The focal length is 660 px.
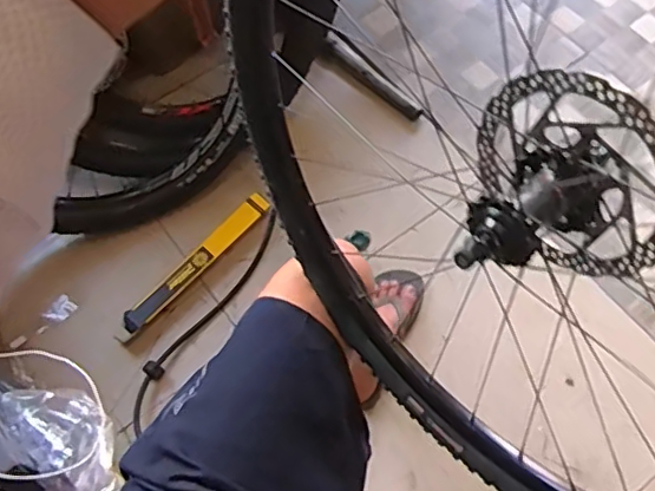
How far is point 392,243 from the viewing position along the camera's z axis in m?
1.319

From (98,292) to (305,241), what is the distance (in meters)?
0.721

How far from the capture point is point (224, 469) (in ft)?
1.991

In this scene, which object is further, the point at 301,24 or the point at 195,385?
the point at 301,24

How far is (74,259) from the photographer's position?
1.327 metres

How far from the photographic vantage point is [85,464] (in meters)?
0.823

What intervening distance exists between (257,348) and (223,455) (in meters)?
0.108

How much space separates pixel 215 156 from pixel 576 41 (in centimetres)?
90.6

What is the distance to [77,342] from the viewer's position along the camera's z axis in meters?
1.217

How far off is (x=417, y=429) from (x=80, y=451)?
544 mm

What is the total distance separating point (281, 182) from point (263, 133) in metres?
0.053

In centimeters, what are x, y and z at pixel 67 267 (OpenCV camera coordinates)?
(-52.6, 4.4, 132.0)

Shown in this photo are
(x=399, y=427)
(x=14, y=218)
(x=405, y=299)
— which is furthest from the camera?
(x=405, y=299)

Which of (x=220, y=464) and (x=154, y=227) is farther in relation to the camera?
(x=154, y=227)

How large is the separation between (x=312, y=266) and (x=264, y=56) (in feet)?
0.736

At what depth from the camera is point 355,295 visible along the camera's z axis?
2.290 feet

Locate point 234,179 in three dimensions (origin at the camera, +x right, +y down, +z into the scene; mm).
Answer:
(-191, -134, 1344)

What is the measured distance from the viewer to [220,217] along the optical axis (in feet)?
4.327

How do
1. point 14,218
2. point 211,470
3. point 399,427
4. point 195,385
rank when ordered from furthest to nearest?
point 399,427, point 195,385, point 211,470, point 14,218

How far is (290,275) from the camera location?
0.733 meters

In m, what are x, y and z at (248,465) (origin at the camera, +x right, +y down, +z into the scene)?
(-0.073, 0.204, 0.611)

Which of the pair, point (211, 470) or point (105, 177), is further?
point (105, 177)

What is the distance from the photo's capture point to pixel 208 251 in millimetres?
1287
